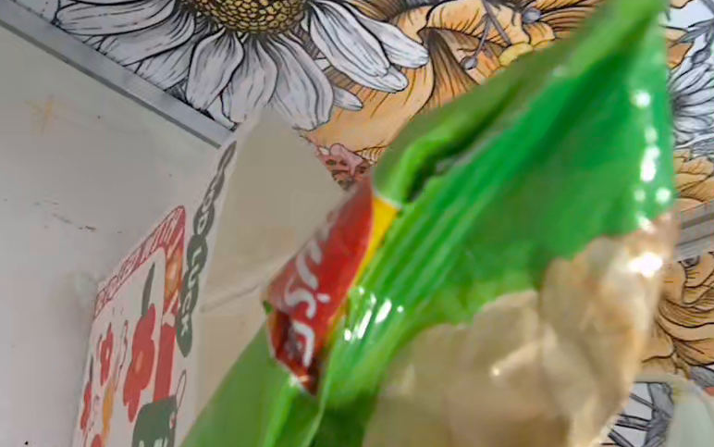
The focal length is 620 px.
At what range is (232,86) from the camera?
23.24 inches

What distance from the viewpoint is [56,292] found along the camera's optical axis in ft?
1.436

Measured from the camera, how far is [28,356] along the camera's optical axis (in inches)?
16.07

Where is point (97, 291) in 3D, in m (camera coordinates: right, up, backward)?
(-0.197, -0.049, -0.461)

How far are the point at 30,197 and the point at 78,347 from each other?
10.8 centimetres

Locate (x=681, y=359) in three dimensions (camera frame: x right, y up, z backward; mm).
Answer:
(376, -150, -735)

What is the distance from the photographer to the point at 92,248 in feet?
1.543

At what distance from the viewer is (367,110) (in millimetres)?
619

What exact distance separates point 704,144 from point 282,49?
0.443m

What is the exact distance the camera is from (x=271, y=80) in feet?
1.915

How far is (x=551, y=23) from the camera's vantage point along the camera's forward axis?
53.1 cm

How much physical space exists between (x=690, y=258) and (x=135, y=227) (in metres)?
0.645

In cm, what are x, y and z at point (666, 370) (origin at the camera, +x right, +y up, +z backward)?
(36.3, -16.4, -74.2)

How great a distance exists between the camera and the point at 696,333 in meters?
0.735

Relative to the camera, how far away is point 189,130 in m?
0.601
